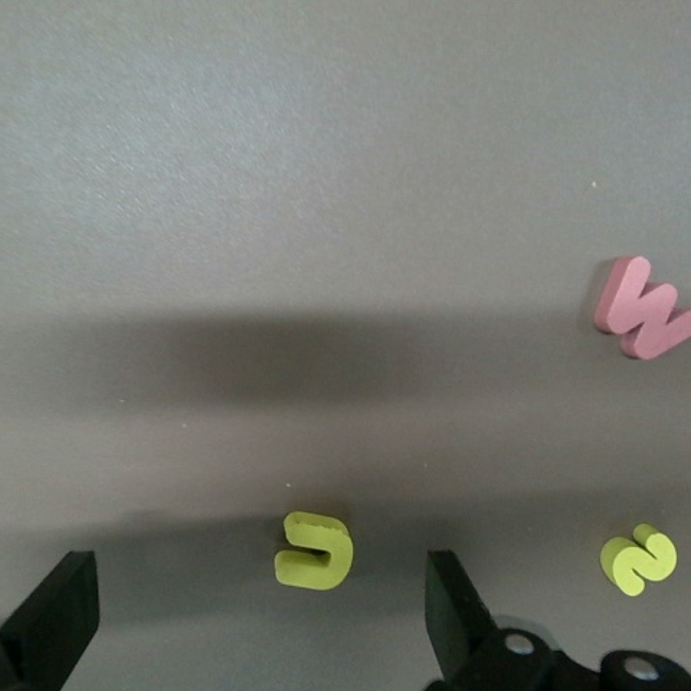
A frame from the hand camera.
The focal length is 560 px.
will need to grip the yellow-green u-or-n letter at x=313, y=552, how wide is it
Use inches. A rough figure will do. Just the number. Answer: 1
What's the depth to the yellow-green u-or-n letter at x=313, y=552, in inches? A rough figure will do. Just the number. Answer: 8
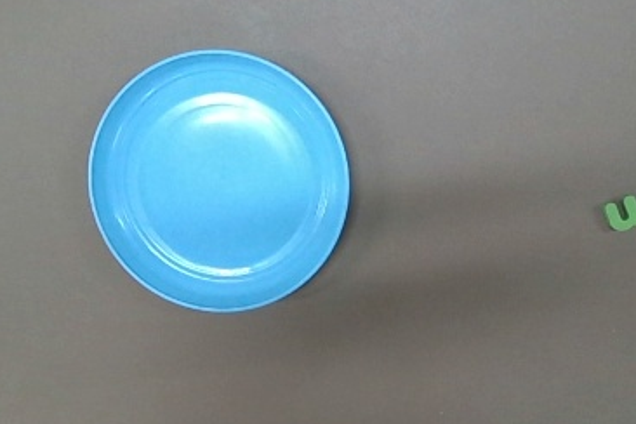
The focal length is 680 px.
will need to grip the blue plate at x=221, y=183, how wide is it
Use inches. A rough figure will do. Just the number. Answer: 8
What's the depth to the blue plate at x=221, y=183, in inches? A rough figure will do. Just the number. Answer: 21
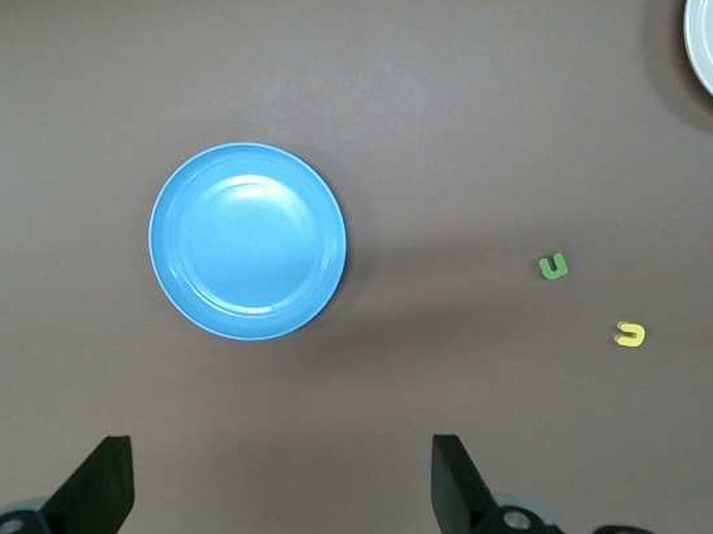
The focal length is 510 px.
What's the depth to the blue plate at x=247, y=242, in inches? A rough figure will do. Just the number. Answer: 21
